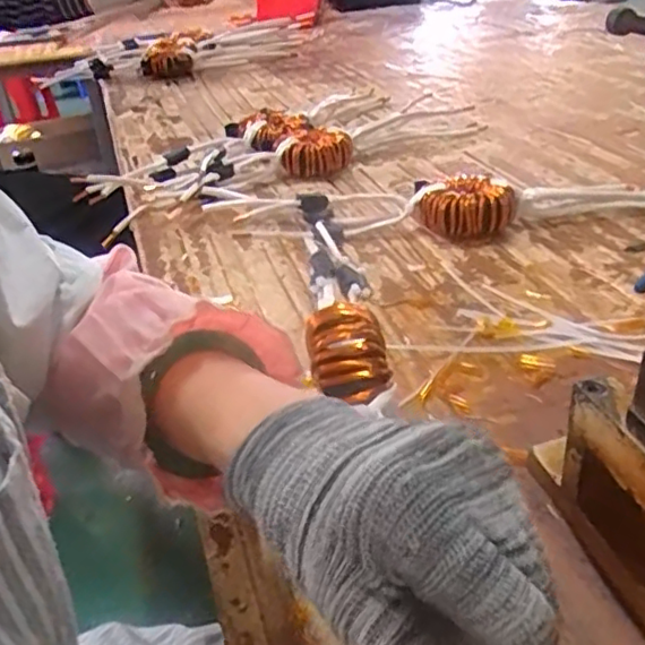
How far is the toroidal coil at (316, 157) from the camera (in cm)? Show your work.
Edge pixels: (279, 155), (353, 155)
Physical span ≈ 8.8 cm
Apparent span = 353 − 279 = 74 px
Focal length ≈ 690 px
Depth = focal length × physical span / apparent span = 690 × 8.8 / 74 = 82.1 cm
